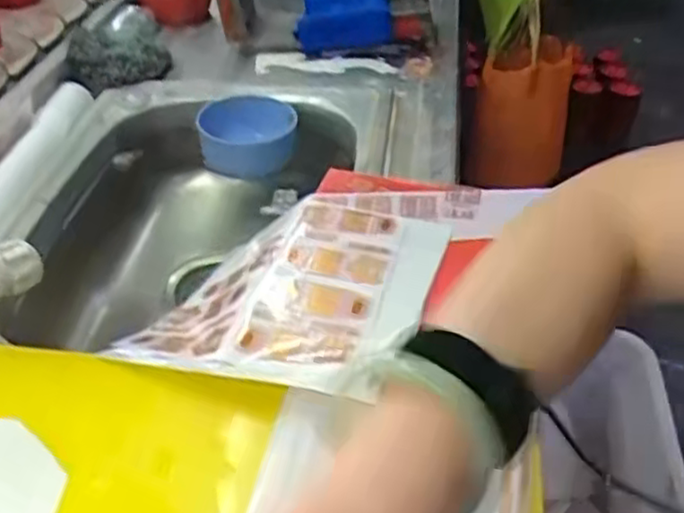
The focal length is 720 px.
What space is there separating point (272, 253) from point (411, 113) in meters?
0.296

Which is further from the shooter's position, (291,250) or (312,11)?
(312,11)

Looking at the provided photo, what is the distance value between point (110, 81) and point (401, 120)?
357 mm

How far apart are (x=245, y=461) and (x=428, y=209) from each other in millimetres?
310

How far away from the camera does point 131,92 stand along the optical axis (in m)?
0.856

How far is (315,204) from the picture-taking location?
657mm

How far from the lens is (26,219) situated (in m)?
0.686

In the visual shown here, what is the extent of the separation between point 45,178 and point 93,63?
0.214 m

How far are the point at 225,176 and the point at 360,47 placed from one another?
25.8cm

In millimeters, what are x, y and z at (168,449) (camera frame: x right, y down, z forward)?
(-112, 124, 463)

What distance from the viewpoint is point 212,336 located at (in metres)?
0.544

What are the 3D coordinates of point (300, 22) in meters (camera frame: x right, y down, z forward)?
(-0.054, -0.304, 0.933)

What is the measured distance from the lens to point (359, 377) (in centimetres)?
49.6

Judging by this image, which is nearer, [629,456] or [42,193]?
[42,193]

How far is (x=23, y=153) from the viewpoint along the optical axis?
68.8cm

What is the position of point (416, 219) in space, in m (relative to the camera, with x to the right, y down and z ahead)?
(0.066, -0.033, 0.639)

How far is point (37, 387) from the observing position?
0.495 metres

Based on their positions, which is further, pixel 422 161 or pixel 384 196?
pixel 422 161

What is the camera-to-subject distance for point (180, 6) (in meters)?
1.041

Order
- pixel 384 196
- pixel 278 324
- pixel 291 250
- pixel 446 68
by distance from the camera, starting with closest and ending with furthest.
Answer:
pixel 278 324, pixel 291 250, pixel 384 196, pixel 446 68

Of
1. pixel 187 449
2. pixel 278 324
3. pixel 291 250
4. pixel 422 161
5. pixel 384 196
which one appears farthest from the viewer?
pixel 422 161

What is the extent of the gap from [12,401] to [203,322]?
0.148m

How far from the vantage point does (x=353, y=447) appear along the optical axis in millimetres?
279
